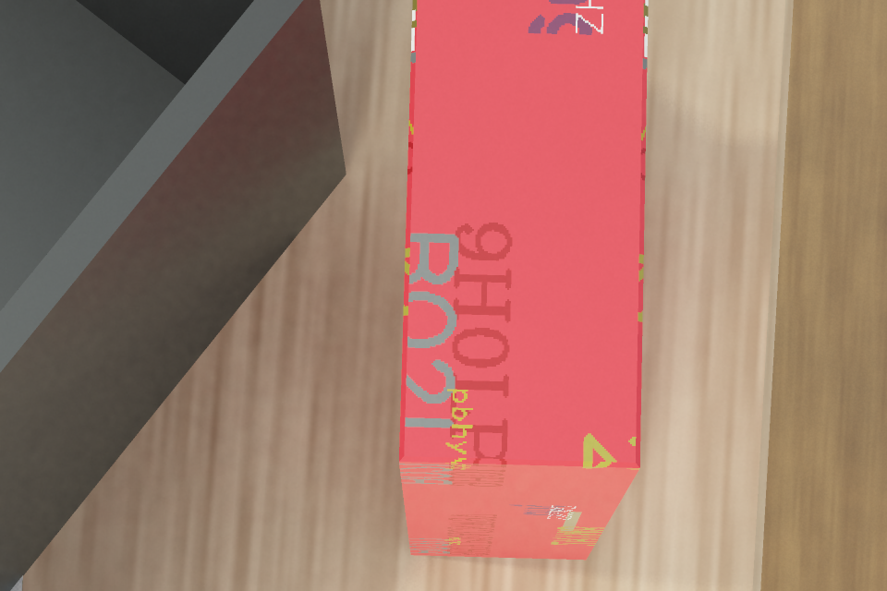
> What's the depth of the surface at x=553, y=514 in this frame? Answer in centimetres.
60.0
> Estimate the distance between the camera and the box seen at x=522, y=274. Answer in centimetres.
51.8
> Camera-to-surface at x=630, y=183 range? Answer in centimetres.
52.0
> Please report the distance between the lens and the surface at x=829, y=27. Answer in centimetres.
141.1
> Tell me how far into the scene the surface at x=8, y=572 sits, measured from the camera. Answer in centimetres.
68.8
